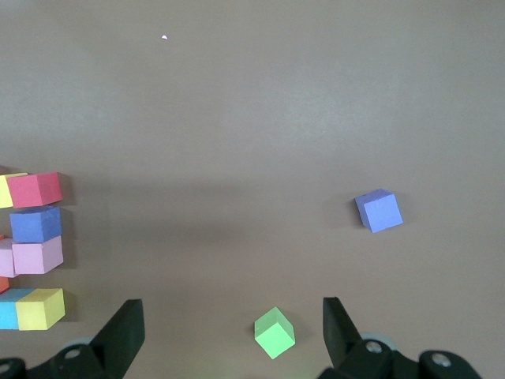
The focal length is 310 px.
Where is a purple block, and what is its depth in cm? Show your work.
Pixel: (34, 258)
Endpoints: (36, 243), (41, 273)
Span in the image = sqrt((41 - 36)^2 + (273 - 243)^2) = 30 px
True span: about 6.2 cm
Depth = focal length * true span / span in the image = 310 * 6.2 / 30 = 64.1 cm
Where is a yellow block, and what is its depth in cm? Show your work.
Pixel: (41, 308)
Endpoints: (40, 289), (40, 329)
Span in the image = 329 - 289 = 40 px
True span: about 8.2 cm
Depth = focal length * true span / span in the image = 310 * 8.2 / 40 = 63.5 cm
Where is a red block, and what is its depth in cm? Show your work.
Pixel: (37, 189)
Endpoints: (32, 174), (36, 205)
Span in the image = sqrt((36 - 32)^2 + (205 - 174)^2) = 31 px
True span: about 6.1 cm
Depth = focal length * true span / span in the image = 310 * 6.1 / 31 = 61.0 cm
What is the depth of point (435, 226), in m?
0.618
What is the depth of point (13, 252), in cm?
60.3
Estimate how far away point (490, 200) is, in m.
0.604
